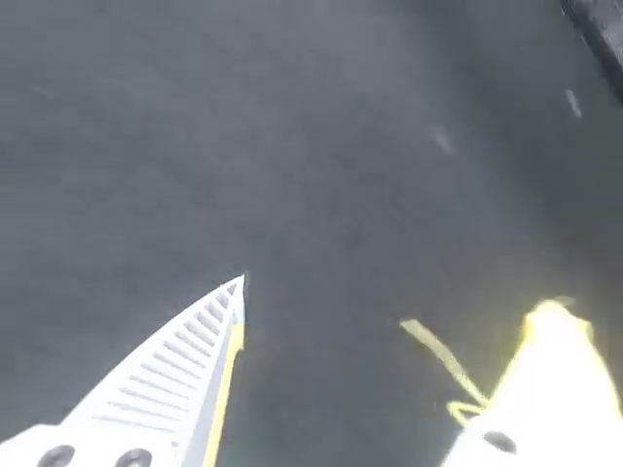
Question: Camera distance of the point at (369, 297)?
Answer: 222 mm from the camera.

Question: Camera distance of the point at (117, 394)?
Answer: 88 mm from the camera.

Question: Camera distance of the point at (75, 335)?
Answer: 172 mm from the camera.

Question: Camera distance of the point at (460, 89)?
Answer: 294 mm from the camera.

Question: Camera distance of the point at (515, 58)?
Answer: 326 mm from the camera.

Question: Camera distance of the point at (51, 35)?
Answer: 207 mm from the camera.

